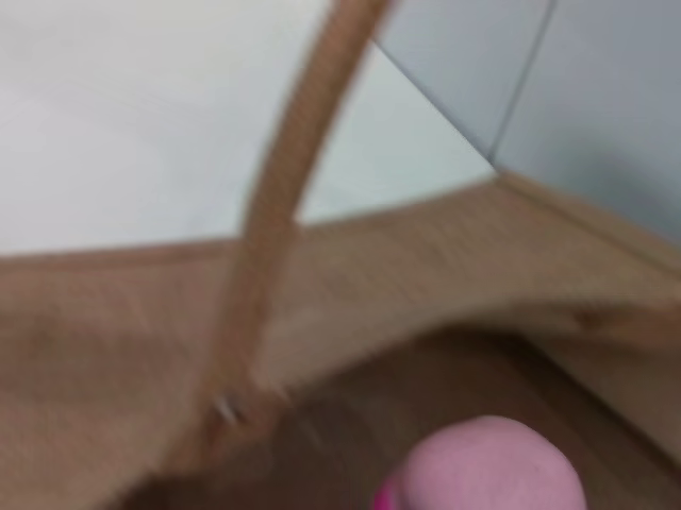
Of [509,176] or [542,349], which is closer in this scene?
[542,349]

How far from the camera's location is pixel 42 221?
0.388 m

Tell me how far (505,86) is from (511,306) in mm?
197

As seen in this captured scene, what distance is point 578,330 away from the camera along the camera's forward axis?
1.277ft

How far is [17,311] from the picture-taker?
332mm

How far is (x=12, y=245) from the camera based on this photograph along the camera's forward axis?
370 mm

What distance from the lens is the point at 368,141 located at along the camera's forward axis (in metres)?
0.509

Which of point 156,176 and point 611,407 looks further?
point 156,176

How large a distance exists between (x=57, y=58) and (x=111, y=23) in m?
0.074

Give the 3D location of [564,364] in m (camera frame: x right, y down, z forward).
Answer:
(0.126, 0.063, 0.376)

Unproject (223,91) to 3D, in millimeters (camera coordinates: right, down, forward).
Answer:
(-99, -132, 519)

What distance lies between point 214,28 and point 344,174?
0.735 ft

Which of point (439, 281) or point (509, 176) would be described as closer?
point (439, 281)

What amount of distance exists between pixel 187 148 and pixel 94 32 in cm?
17.4

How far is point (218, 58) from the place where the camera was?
554mm

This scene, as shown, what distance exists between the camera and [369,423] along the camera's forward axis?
325 mm

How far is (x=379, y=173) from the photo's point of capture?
1.582ft
